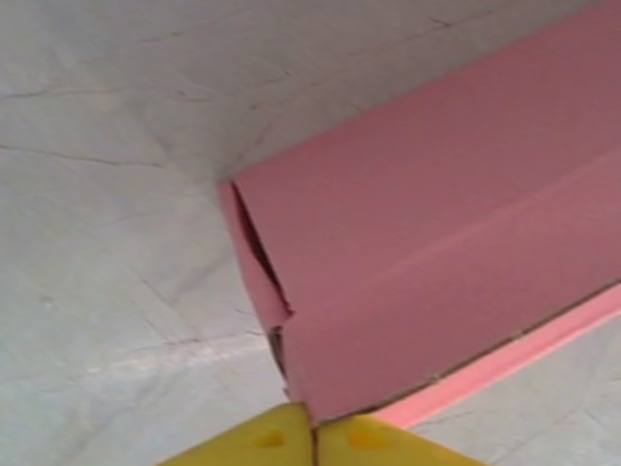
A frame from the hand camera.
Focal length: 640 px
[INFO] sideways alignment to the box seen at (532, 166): right by 51 millimeters
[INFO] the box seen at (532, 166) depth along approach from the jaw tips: 69 millimeters
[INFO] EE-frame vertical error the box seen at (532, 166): up by 14 millimeters
